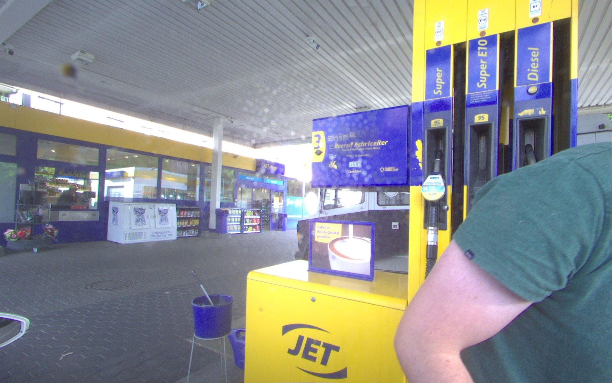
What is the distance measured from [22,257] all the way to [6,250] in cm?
81

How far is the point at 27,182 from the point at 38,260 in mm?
2778

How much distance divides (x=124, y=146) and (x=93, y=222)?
2468mm

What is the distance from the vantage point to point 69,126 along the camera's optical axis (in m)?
8.89

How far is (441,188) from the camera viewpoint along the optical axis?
3.83 ft

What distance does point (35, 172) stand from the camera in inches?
328

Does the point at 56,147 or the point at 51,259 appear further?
the point at 56,147

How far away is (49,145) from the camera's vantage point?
9764mm

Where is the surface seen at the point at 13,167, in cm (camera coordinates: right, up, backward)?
(-751, 74, -803)

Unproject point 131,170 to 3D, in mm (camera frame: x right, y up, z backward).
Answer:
(-8637, 1252, -15418)

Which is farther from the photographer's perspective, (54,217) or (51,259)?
(54,217)

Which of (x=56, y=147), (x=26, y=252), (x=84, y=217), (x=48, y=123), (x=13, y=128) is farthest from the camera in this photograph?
(x=56, y=147)

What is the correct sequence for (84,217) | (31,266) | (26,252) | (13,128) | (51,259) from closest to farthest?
(31,266) < (51,259) < (26,252) < (13,128) < (84,217)

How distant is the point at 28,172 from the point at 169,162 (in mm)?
5241

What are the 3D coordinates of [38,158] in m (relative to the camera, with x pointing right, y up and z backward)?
(-7.19, 1.00, -8.40)

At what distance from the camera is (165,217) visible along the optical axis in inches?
412

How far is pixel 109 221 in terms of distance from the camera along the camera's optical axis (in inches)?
386

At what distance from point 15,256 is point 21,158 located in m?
2.82

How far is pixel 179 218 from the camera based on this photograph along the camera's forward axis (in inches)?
469

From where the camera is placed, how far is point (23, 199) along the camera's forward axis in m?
7.52

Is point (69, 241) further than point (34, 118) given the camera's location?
Yes

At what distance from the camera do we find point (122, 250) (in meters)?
8.43

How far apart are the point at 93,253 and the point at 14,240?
1560mm
